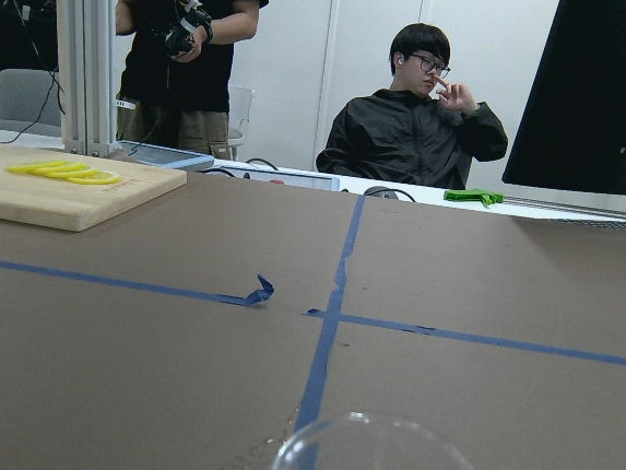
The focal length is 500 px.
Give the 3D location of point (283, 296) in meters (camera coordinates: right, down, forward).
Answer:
(-0.022, 0.046, 0.376)

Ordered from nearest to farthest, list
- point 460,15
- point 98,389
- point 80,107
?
point 98,389, point 80,107, point 460,15

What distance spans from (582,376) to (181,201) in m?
0.44

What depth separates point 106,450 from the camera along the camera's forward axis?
0.695 ft

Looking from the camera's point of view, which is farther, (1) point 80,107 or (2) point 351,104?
(2) point 351,104

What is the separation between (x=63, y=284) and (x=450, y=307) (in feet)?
0.93

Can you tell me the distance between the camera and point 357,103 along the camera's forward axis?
6.147 ft

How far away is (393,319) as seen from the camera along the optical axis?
1.172 ft

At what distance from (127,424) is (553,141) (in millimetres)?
711

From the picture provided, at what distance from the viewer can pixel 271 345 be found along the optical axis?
30.7cm

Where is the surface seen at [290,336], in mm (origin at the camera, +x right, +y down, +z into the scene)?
(-15, 64, 320)

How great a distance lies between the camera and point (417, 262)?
1.577 ft

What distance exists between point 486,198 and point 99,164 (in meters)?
0.94

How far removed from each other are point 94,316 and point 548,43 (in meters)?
0.67

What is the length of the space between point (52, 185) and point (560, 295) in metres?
0.51

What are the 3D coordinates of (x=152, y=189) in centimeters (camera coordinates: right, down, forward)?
(-18.2, -5.1, 57.8)

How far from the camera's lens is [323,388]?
0.27m

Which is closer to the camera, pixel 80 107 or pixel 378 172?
pixel 80 107

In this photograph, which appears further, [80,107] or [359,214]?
[80,107]

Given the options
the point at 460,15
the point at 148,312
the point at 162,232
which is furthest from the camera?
the point at 460,15

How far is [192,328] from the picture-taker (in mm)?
317

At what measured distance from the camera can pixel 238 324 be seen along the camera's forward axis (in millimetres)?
328

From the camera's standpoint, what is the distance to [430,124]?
5.920 ft
